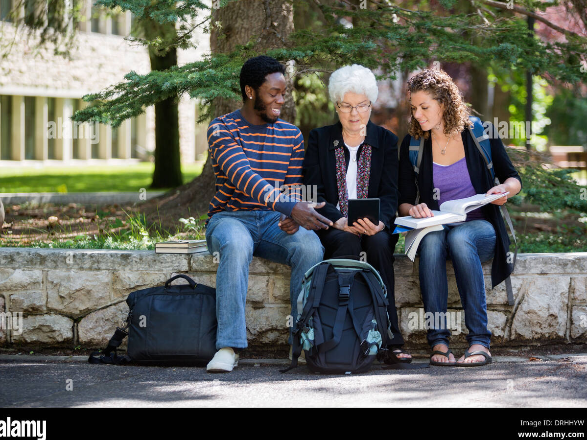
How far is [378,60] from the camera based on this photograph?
6358 mm

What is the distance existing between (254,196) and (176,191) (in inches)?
158

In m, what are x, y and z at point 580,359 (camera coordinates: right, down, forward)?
(1.80, 0.87, 4.48)

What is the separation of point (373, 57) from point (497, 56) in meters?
1.08

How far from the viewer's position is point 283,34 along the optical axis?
6.80 meters

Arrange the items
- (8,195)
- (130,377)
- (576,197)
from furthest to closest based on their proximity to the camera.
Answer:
(8,195) > (576,197) > (130,377)

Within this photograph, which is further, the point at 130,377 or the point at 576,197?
the point at 576,197

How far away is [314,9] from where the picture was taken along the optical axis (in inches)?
366

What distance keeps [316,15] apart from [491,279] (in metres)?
5.71

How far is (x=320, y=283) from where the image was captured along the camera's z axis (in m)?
4.16

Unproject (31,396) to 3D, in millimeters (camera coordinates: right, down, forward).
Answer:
(-1368, 921, 3712)

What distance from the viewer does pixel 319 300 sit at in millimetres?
4128

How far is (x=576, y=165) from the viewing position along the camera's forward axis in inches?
587

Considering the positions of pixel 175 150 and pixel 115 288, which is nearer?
pixel 115 288

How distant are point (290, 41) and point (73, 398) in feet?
13.0

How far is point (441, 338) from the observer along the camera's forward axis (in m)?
4.42

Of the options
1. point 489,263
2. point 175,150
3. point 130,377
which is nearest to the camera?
point 130,377

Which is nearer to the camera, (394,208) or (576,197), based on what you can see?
(394,208)

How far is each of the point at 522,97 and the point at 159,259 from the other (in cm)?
2749

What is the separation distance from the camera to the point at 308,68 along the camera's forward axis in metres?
6.52

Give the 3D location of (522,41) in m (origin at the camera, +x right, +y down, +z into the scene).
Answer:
(2.09, -1.63, 6.51)

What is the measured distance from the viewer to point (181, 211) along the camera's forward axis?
744cm

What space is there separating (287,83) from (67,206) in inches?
155
